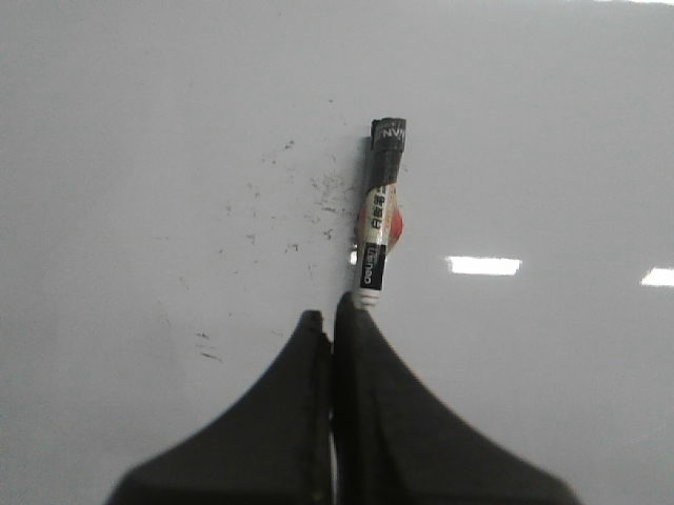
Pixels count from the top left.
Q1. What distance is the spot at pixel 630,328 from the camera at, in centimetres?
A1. 34.8

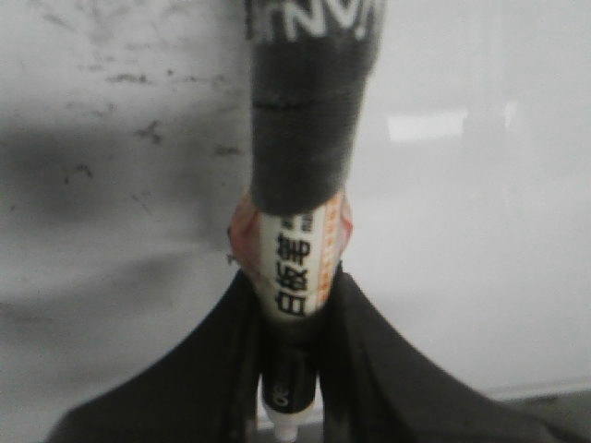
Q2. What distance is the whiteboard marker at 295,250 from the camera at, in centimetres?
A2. 8.4

